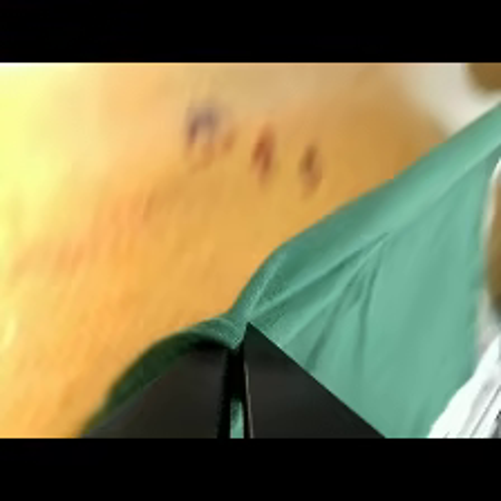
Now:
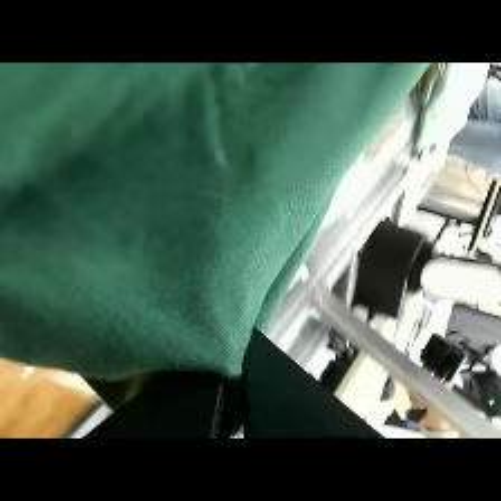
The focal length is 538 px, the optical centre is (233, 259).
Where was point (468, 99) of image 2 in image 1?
out of view
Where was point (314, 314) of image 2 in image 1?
out of view
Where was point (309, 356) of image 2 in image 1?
out of view
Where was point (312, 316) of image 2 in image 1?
out of view
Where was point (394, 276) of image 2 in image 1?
out of view
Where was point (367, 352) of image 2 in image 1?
out of view
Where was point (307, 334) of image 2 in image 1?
out of view
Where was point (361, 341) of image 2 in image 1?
out of view
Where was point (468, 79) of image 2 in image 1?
out of view
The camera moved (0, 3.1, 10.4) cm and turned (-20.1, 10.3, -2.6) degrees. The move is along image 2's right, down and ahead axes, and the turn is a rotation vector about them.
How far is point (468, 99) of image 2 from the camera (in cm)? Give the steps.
Same point in image 1: out of view, so can't triangulate
Depth by eye ≈ 93.9 cm
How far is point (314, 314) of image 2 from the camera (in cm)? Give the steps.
Same point in image 1: out of view, so can't triangulate
Depth by eye ≈ 68.6 cm
